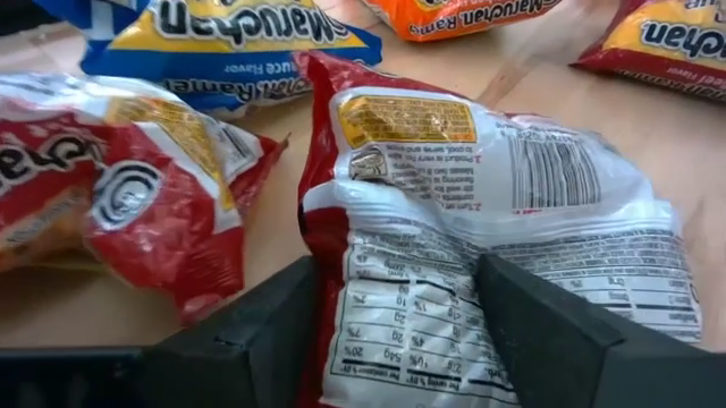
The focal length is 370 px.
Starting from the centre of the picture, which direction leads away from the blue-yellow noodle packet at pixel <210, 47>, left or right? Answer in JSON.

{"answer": "right"}

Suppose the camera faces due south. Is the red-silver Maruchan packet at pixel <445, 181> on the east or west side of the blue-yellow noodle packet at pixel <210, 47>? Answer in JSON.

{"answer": "west"}

